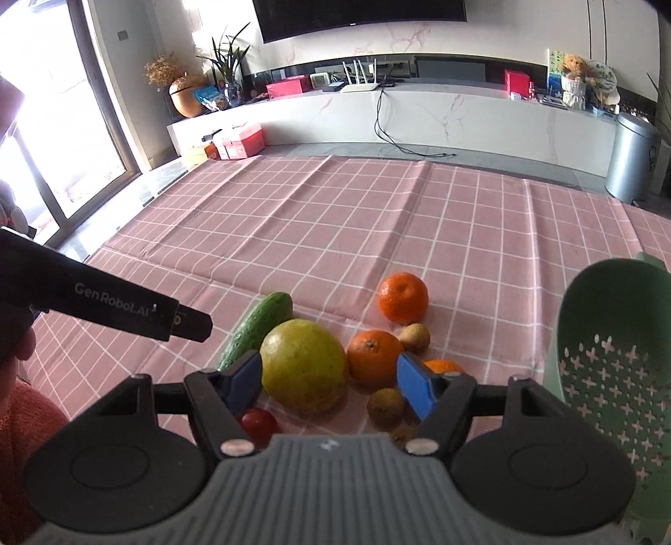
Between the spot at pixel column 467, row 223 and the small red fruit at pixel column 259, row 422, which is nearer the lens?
the small red fruit at pixel column 259, row 422
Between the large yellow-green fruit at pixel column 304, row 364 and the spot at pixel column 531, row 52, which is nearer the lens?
the large yellow-green fruit at pixel column 304, row 364
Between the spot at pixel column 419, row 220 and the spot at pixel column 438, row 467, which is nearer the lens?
the spot at pixel column 438, row 467
